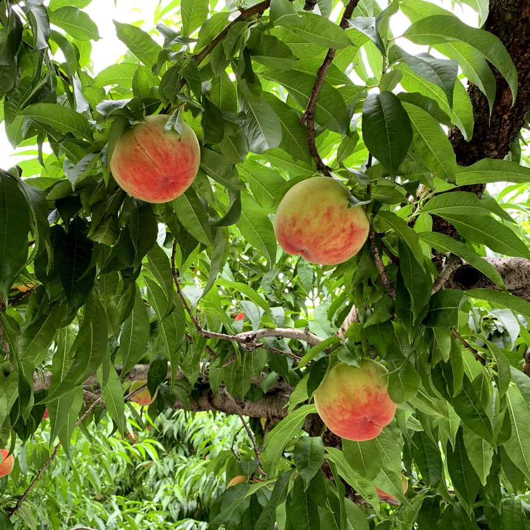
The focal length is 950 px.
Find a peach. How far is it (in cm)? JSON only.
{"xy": [320, 222], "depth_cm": 82.1}
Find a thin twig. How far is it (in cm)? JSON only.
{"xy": [49, 461], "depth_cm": 129.4}
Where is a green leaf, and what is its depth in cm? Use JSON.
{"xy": [4, 230], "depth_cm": 74.1}
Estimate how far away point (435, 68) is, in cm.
73.0
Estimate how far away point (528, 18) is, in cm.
85.5
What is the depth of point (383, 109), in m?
0.74
